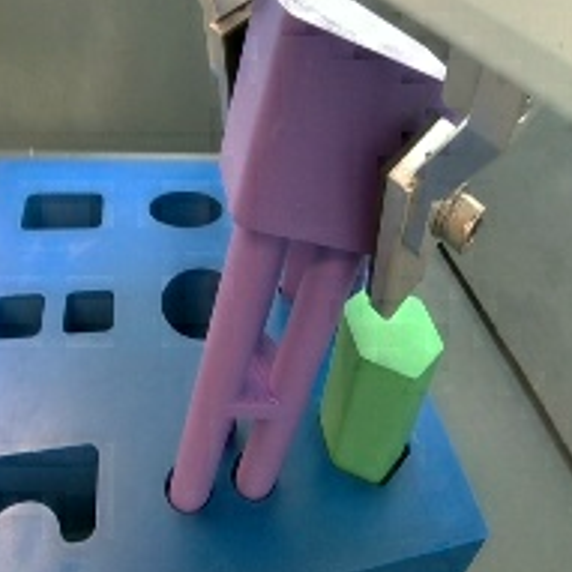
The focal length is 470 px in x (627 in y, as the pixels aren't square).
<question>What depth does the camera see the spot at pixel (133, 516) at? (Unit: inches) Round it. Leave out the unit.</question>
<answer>7</answer>
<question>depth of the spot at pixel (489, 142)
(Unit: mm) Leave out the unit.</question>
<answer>94</answer>
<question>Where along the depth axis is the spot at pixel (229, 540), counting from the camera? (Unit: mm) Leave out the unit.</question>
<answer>176</answer>
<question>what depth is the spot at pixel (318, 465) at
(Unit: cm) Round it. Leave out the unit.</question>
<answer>20</answer>
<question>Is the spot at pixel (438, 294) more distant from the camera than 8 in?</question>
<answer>Yes</answer>
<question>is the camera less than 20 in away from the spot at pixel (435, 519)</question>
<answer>Yes</answer>
